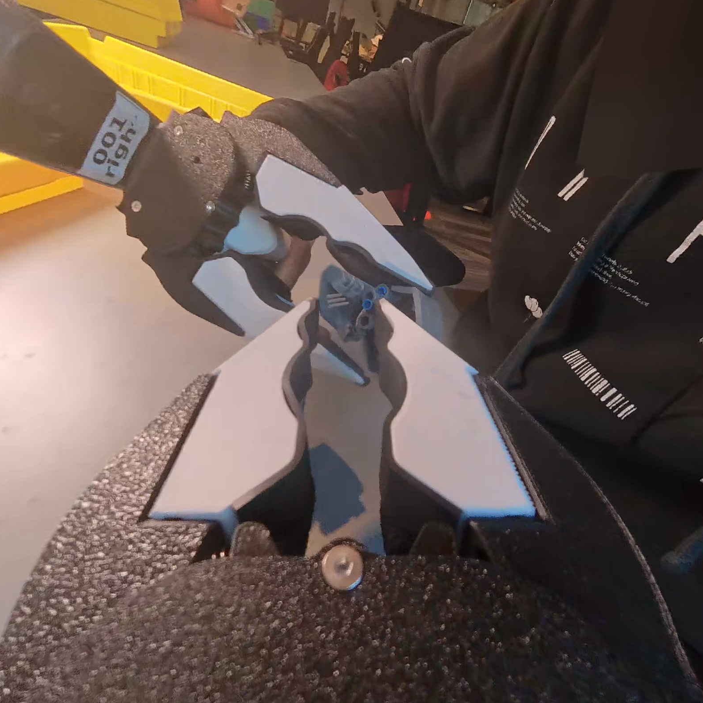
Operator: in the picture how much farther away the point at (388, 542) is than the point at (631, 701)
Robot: around 159 millimeters
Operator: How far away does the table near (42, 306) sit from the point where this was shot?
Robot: around 251 millimeters
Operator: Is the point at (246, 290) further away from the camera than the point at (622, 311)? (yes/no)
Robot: no
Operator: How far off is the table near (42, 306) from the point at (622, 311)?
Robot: around 376 millimeters
